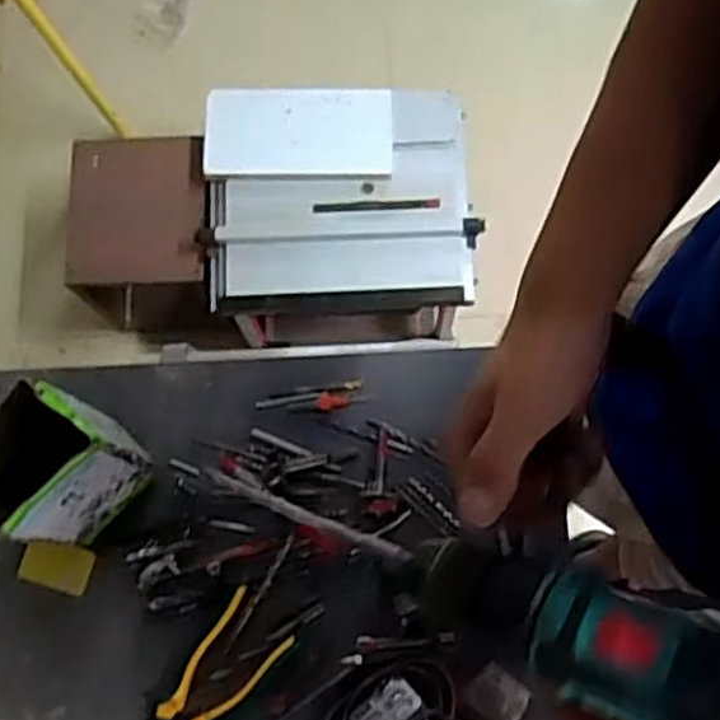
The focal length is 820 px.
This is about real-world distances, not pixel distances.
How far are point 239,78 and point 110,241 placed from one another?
0.667 metres

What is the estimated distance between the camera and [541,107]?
7.114 ft

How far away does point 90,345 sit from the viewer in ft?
5.020

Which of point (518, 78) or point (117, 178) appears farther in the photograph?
point (518, 78)

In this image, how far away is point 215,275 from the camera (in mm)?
1262

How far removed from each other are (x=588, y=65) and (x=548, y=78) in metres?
0.099

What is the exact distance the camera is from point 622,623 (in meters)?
0.314

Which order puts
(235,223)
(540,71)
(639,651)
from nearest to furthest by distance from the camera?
(639,651)
(235,223)
(540,71)

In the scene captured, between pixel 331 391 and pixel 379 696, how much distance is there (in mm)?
262

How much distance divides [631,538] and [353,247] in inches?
28.38

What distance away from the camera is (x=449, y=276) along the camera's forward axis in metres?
1.253

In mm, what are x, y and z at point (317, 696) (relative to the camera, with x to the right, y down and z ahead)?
(-36, 279, 659)

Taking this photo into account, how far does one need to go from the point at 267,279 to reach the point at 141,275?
20.0 cm

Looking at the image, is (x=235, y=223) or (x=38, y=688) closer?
(x=38, y=688)

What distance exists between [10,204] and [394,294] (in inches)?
41.00

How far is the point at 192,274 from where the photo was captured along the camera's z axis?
1.289 m

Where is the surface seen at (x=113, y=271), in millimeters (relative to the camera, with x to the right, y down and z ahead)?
(-376, -133, 1275)

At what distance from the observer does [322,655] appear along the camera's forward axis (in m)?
0.662

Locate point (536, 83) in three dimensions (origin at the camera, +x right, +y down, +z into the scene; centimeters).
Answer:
(44.6, -69.5, 212.4)

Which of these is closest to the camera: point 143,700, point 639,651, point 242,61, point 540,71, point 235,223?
point 639,651

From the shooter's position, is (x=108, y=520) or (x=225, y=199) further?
(x=225, y=199)

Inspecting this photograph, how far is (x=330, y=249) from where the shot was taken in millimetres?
1261

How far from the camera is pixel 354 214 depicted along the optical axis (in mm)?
1272
